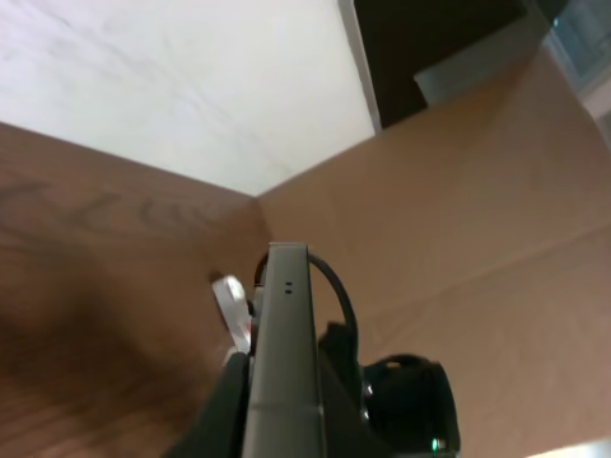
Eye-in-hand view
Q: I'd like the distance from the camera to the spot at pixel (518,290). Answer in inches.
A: roughly 36.8 in
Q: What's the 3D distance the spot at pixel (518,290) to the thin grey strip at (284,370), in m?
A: roughly 0.985 m
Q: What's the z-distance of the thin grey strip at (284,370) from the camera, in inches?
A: roughly 3.0 in
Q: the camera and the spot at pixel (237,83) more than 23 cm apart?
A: yep
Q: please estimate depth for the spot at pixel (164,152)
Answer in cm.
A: roughly 63.3 cm
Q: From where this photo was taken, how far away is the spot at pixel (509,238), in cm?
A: roughly 94.2 cm
